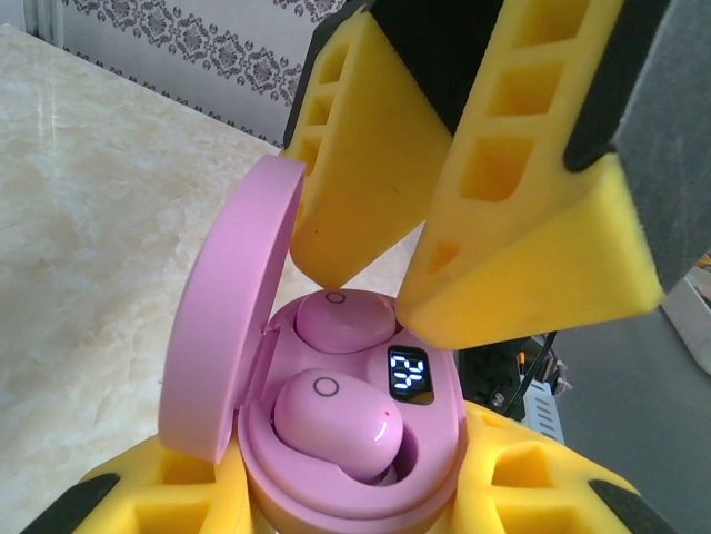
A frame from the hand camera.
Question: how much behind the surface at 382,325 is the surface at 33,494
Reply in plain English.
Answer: The depth of the surface at 33,494 exceeds that of the surface at 382,325 by 0.163 m.

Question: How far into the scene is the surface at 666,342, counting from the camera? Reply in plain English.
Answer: From where the picture was taken, the surface at 666,342 is about 0.686 m away.

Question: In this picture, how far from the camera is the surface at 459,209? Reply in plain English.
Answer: The surface at 459,209 is at a depth of 0.067 m.

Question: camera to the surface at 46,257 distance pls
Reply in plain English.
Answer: The surface at 46,257 is at a depth of 0.375 m.

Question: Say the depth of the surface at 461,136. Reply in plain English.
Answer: Seen from the camera, the surface at 461,136 lies at a depth of 0.070 m.

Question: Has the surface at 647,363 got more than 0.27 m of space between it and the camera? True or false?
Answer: true

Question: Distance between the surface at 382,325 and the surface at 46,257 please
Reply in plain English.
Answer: The estimated distance from the surface at 46,257 to the surface at 382,325 is 0.392 m.

